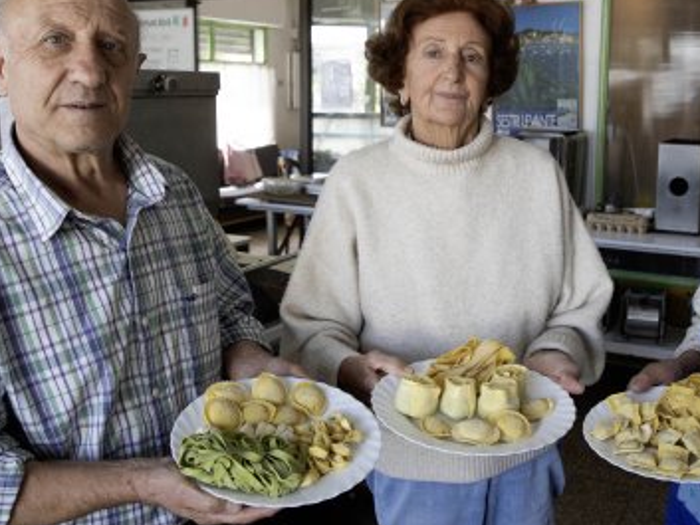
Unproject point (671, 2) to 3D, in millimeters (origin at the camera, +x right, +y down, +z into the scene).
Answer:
(1698, -1374, 3934)

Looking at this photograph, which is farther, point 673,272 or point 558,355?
point 673,272

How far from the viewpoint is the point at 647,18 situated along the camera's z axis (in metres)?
4.01

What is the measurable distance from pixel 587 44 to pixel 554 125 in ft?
1.61

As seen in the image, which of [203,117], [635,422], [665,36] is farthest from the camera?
[665,36]

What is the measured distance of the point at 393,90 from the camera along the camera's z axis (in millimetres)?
1686

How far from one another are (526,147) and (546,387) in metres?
0.51

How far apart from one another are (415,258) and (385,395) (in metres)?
0.28

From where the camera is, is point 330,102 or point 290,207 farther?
point 330,102

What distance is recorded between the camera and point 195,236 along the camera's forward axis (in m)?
1.44

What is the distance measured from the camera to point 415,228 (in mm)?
1509

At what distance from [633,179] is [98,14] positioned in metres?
3.66

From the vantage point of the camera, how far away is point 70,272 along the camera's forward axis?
46.9 inches

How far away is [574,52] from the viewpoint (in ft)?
13.9

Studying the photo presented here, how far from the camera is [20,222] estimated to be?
45.9 inches

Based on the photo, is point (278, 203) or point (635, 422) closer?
point (635, 422)

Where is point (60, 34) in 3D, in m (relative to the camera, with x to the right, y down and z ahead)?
(-0.42, -0.34, 1.18)

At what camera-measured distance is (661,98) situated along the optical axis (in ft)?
13.4

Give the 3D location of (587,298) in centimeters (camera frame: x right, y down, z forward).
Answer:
(49, 7, 158)

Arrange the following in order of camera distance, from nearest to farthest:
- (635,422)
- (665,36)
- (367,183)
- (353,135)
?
(635,422) → (367,183) → (665,36) → (353,135)

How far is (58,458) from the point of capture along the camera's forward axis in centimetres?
118

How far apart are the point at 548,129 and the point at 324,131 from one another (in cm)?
184

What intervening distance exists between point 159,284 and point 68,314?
17 cm
